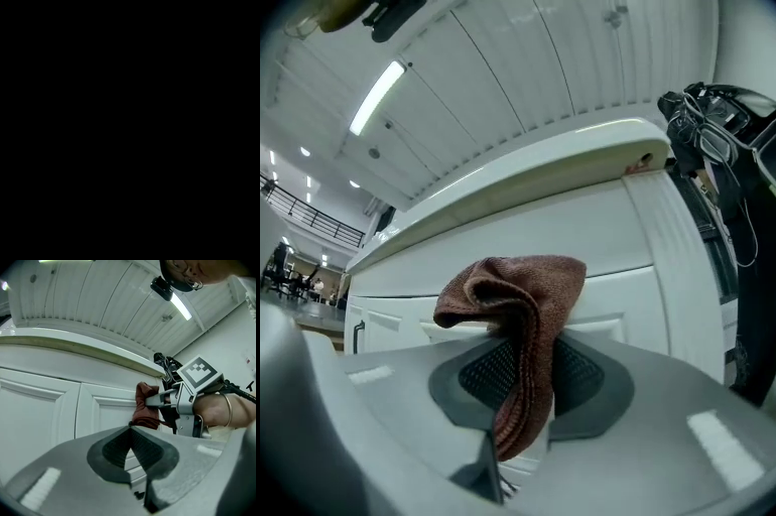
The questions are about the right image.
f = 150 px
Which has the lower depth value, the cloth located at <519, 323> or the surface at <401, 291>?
The cloth located at <519, 323>
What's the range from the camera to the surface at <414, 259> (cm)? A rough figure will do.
25 centimetres
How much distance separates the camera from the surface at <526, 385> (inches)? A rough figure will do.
3 inches
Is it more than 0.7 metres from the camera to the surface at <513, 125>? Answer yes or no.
Yes
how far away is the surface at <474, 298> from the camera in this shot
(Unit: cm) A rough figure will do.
9 centimetres
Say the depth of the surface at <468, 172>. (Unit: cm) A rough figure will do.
234 centimetres
